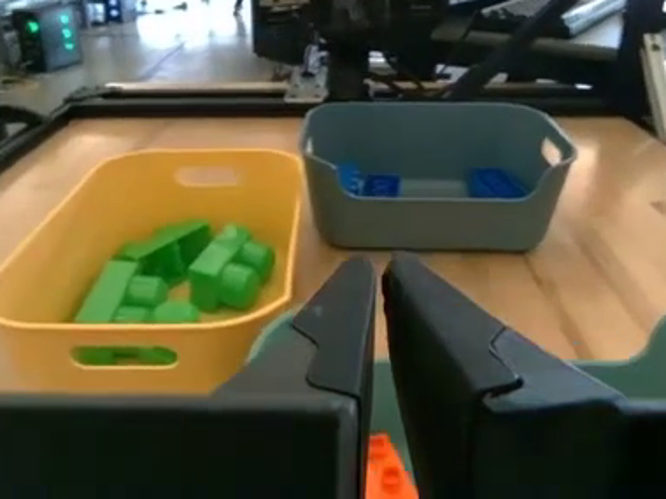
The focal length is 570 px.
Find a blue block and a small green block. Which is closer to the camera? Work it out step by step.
Blue block: at (493, 184), depth ≈ 49.6 cm
Small green block: at (237, 279), depth ≈ 36.2 cm
Depths: 36.2 < 49.6
Answer: small green block
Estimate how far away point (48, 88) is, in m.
3.98
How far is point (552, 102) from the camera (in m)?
0.74
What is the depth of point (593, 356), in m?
0.33
